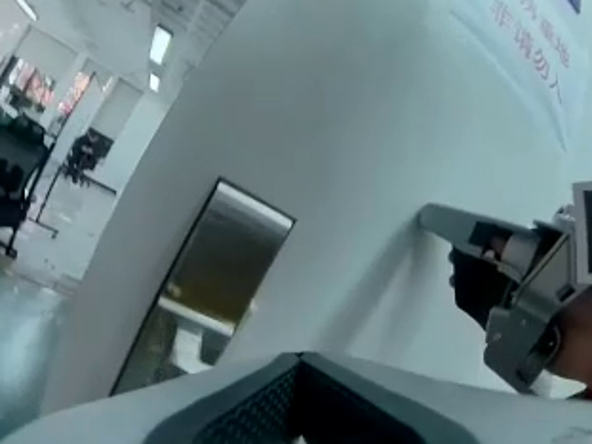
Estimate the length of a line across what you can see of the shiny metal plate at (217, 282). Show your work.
Real size ≈ 6.8 cm
Edge pixels: (162, 281), (239, 323)
Size in the image = √((239 − 162)² + (323 − 281)²) = 88 px
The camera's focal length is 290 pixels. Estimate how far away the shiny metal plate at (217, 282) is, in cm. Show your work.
Depth = focal length × real size / size in the image = 290 × 6.8 / 88 = 22.4 cm
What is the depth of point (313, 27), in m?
0.222
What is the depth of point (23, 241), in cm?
206.0
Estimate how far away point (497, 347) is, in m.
0.159
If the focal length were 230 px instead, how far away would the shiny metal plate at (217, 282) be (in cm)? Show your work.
Depth = focal length × real size / size in the image = 230 × 6.8 / 88 = 17.8 cm
